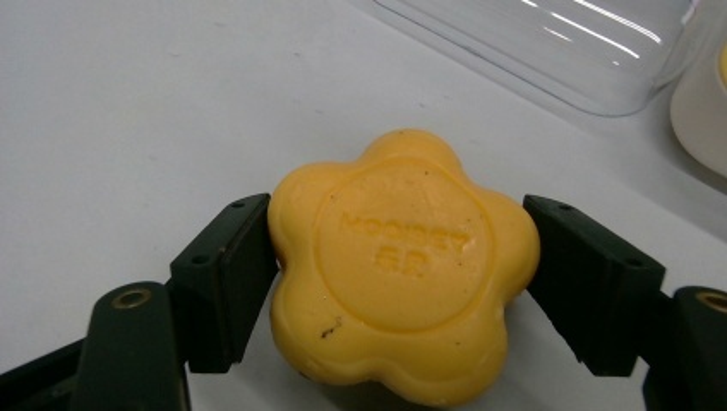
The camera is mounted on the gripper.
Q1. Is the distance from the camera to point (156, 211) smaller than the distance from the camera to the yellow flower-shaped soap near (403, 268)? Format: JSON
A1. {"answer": false}

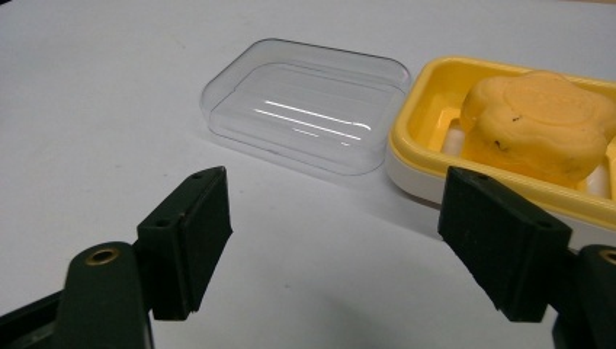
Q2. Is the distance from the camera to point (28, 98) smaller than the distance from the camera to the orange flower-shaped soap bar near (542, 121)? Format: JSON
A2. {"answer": false}

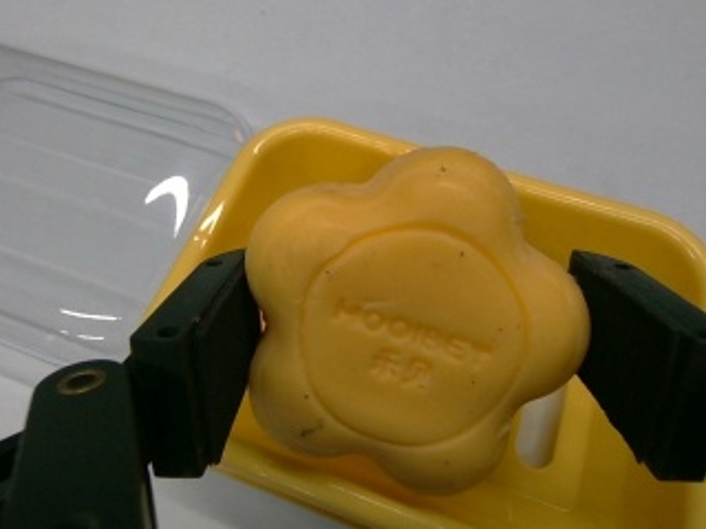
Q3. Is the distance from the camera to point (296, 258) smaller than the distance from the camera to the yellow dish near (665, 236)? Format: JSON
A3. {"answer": true}

